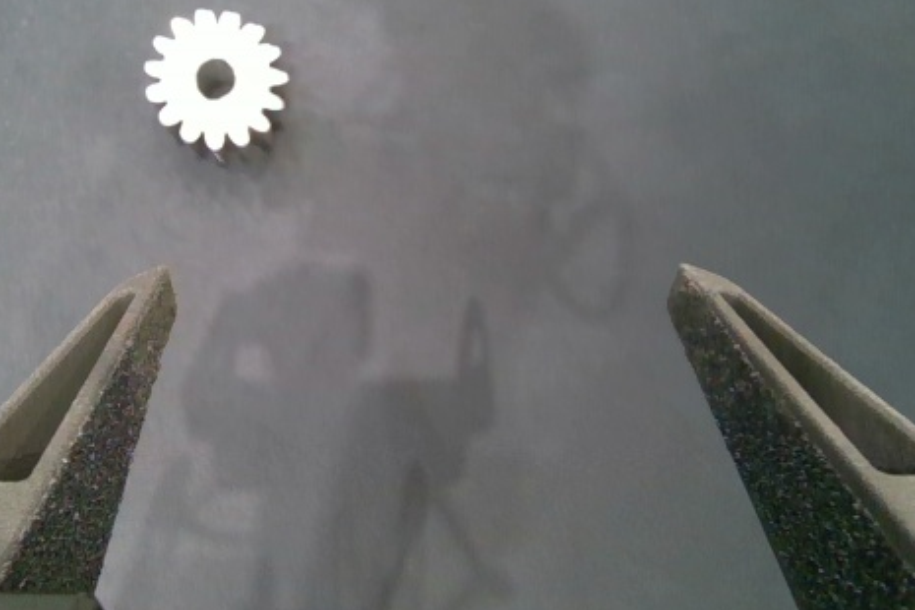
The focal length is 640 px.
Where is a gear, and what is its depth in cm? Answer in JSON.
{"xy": [217, 75], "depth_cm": 24.5}
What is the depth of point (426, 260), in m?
0.28
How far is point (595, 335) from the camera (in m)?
0.29
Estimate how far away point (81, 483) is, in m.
0.09
